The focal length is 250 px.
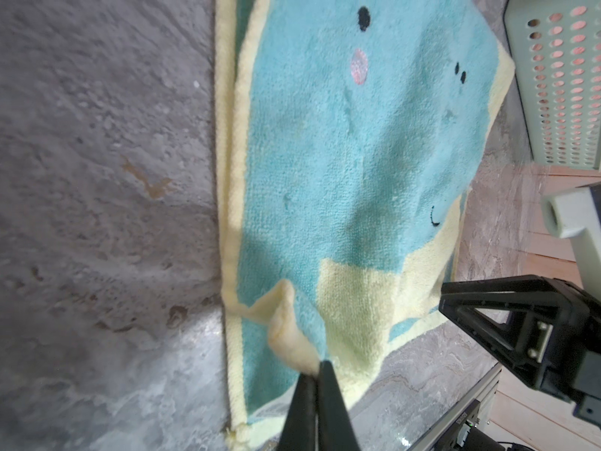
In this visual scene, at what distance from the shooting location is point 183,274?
0.10 metres

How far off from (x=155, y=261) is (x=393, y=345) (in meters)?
0.18

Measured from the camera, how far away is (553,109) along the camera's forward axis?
30.0cm

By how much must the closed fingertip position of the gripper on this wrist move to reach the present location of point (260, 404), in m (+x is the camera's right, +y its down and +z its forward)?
(-0.025, 0.030, 0.033)

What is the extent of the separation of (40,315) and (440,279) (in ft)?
0.84

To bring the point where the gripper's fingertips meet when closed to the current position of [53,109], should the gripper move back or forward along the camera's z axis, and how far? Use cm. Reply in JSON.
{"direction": "back", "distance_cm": 2.0}

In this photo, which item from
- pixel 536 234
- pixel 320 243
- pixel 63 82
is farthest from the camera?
pixel 536 234

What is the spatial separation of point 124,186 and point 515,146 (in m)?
0.46

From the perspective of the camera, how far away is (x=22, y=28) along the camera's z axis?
0.220 ft

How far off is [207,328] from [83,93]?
8.4cm

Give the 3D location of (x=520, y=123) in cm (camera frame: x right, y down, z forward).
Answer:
(30.8, -13.4, 33.5)

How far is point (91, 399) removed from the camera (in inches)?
3.45

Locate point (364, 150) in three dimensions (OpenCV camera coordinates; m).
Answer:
(0.034, -0.037, 0.133)

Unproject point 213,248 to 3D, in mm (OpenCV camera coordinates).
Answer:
(-34, 9, 104)

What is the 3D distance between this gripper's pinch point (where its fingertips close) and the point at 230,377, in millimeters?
46

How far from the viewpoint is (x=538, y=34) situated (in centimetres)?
23.3

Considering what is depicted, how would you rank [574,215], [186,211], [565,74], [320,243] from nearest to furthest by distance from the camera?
[186,211] → [320,243] → [574,215] → [565,74]

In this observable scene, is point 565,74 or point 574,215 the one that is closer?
point 574,215

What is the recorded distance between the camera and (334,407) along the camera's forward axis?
0.07 meters

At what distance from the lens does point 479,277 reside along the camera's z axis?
1.129ft

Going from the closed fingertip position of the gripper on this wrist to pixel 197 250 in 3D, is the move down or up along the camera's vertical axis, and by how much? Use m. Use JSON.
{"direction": "up", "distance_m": 0.044}

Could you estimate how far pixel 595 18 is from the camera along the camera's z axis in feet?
0.66

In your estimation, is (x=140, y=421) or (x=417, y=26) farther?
(x=417, y=26)

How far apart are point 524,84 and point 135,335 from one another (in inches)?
16.78

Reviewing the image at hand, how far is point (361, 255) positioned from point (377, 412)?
165 mm

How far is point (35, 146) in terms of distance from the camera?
7.1 centimetres

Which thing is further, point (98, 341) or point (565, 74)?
point (565, 74)
